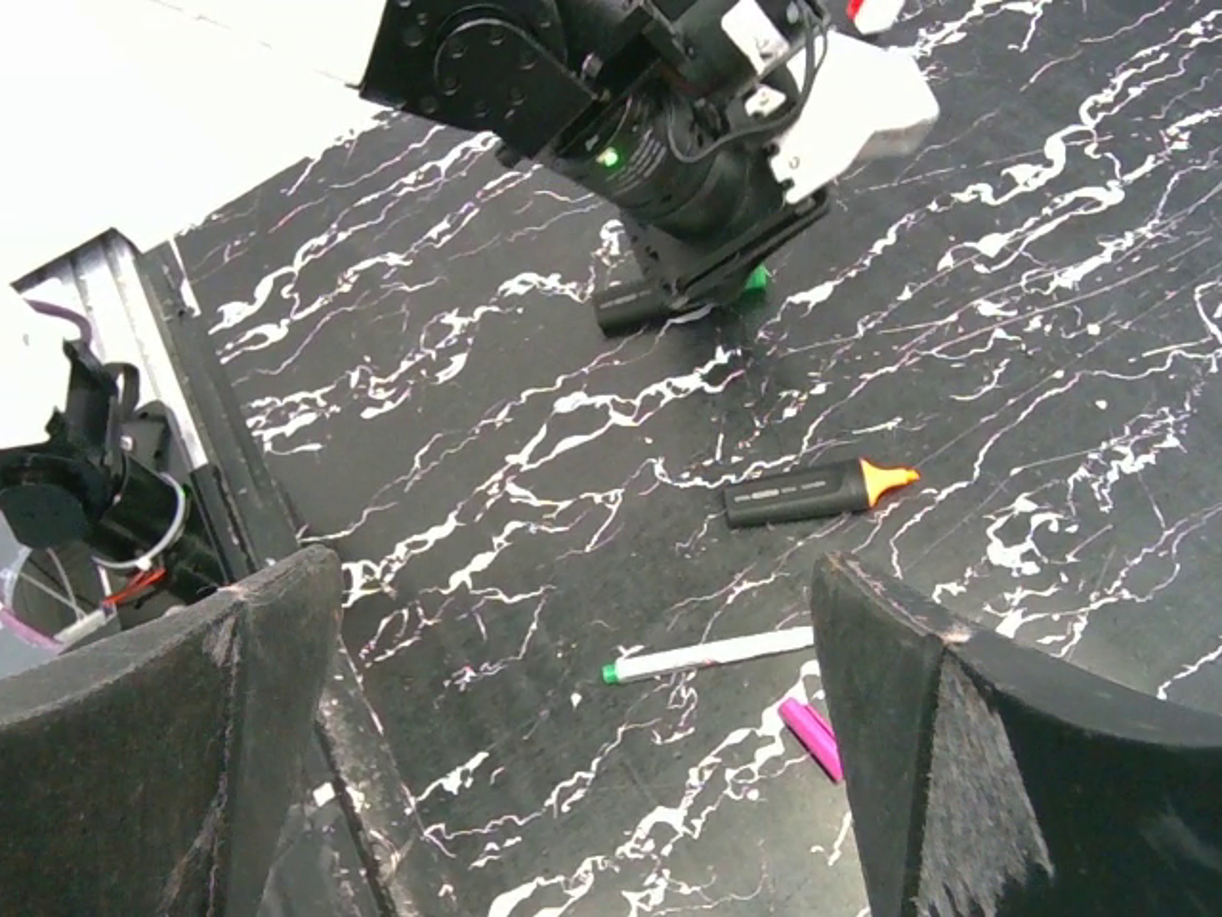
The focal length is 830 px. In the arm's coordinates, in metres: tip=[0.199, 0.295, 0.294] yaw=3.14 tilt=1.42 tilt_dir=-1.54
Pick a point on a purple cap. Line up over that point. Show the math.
Purple cap: pixel (802, 721)
Going straight down, the gripper lands at: (725, 805)
Error right in the picture ≈ 0.040 m
Error up in the picture ≈ 0.033 m
Picture right, in the arm's axes = (cos(yaw), sin(yaw)) = (cos(3.14), sin(3.14)) = (-1.000, 0.002)
Picture up, in the arm's axes = (-sin(yaw), cos(yaw)) = (-0.002, -1.000)
Move = error right * picture right + error up * picture up = 0.040 * (-1.000, 0.002) + 0.033 * (-0.002, -1.000) = (-0.040, -0.033) m
New position = tip + move = (0.199, 0.295) + (-0.040, -0.033) = (0.159, 0.262) m
Length of the move = sqrt((-0.040)^2 + (-0.033)^2) = 0.052 m
Lined up to begin with (within 0.02 m)? 0.052 >= 0.02, so no
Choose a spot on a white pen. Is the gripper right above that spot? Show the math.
White pen: pixel (764, 644)
Going straight down, the gripper lands at: (725, 805)
Error right in the picture ≈ 0.026 m
Error up in the picture ≈ 0.071 m
Picture right, in the arm's axes = (cos(yaw), sin(yaw)) = (cos(3.14), sin(3.14)) = (-1.000, 0.002)
Picture up, in the arm's axes = (-sin(yaw), cos(yaw)) = (-0.002, -1.000)
Move = error right * picture right + error up * picture up = 0.026 * (-1.000, 0.002) + 0.071 * (-0.002, -1.000) = (-0.026, -0.071) m
New position = tip + move = (0.199, 0.295) + (-0.026, -0.071) = (0.173, 0.224) m
Length of the move = sqrt((-0.026)^2 + (-0.071)^2) = 0.076 m
Lined up (within 0.02 m)? 0.076 >= 0.02, so no
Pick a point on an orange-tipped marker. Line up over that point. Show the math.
Orange-tipped marker: pixel (837, 488)
Going straight down, the gripper lands at: (725, 805)
Error right in the picture ≈ 0.072 m
Error up in the picture ≈ 0.148 m
Picture right, in the arm's axes = (cos(yaw), sin(yaw)) = (cos(3.14), sin(3.14)) = (-1.000, 0.002)
Picture up, in the arm's axes = (-sin(yaw), cos(yaw)) = (-0.002, -1.000)
Move = error right * picture right + error up * picture up = 0.072 * (-1.000, 0.002) + 0.148 * (-0.002, -1.000) = (-0.072, -0.148) m
New position = tip + move = (0.199, 0.295) + (-0.072, -0.148) = (0.127, 0.147) m
Length of the move = sqrt((-0.072)^2 + (-0.148)^2) = 0.165 m
Lined up to begin with (within 0.02 m)? 0.165 >= 0.02, so no
